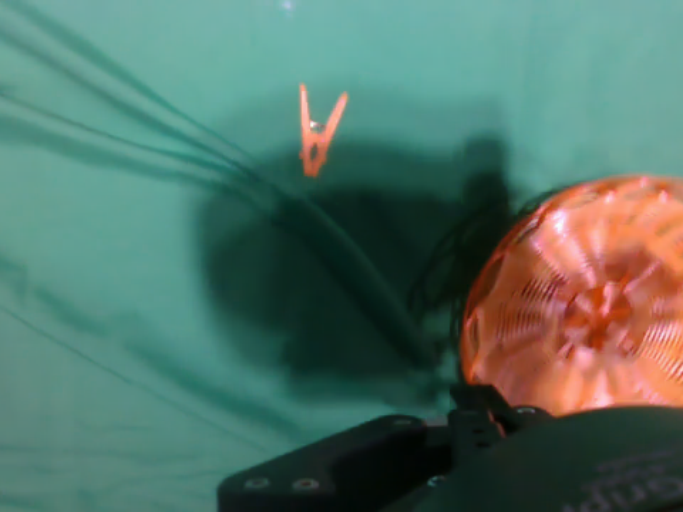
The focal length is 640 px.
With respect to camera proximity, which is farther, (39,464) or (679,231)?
(39,464)

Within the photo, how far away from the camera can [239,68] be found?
1.292ft

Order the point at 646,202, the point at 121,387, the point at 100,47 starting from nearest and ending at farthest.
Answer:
1. the point at 100,47
2. the point at 646,202
3. the point at 121,387

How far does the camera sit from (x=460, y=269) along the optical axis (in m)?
0.442

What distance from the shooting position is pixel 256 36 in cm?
39.0

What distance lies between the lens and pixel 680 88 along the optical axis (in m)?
0.419

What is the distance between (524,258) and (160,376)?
0.846 feet

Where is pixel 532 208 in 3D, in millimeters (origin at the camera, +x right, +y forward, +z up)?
(130, 433, 32)

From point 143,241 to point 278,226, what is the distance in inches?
3.37

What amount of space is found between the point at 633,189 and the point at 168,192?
0.294m

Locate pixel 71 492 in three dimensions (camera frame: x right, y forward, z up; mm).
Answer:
(-193, 471, -170)

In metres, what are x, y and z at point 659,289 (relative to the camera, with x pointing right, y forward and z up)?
(0.224, 0.447, -0.024)

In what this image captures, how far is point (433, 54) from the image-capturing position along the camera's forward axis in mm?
401

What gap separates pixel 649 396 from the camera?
1.548 ft

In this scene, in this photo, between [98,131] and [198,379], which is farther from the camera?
[198,379]

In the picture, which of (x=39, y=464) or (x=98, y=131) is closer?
(x=98, y=131)

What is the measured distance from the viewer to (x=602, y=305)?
0.448 meters

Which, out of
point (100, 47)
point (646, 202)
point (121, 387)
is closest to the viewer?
point (100, 47)

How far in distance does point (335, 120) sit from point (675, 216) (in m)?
0.232

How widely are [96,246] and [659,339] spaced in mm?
394

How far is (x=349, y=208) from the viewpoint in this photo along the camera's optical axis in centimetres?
42.2

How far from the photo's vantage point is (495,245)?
0.439 metres

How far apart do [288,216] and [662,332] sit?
0.923 ft
